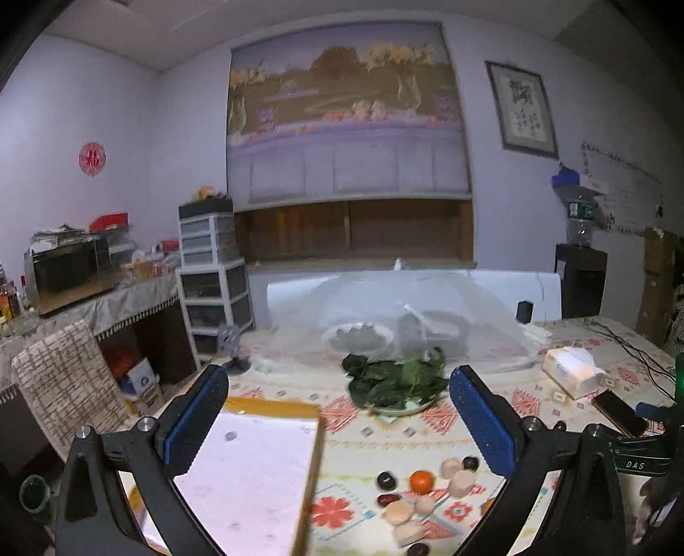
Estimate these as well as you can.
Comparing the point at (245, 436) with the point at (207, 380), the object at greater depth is the point at (245, 436).
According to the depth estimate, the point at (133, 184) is 1467mm from the camera.
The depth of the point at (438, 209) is 1529mm.
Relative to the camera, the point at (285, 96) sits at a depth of 1359mm.
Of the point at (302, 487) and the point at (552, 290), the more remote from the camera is the point at (552, 290).
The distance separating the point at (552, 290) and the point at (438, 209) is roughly 875mm.
